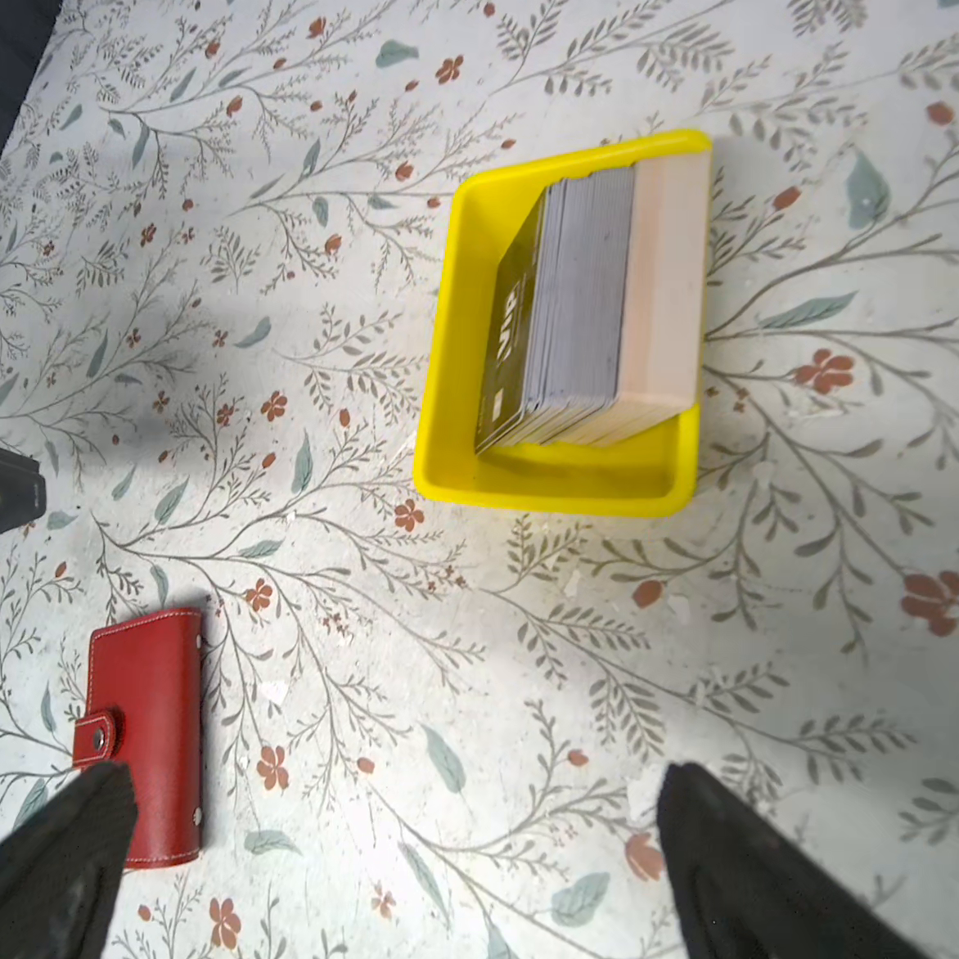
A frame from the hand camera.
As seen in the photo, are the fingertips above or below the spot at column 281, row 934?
above
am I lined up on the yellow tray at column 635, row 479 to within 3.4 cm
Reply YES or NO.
NO
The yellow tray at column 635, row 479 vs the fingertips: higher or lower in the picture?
higher
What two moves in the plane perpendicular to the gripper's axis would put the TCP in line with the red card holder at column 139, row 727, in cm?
left by 12.4; down by 12.3
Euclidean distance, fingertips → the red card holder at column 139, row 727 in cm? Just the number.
21.1
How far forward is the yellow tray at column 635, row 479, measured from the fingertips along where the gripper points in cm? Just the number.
12.4
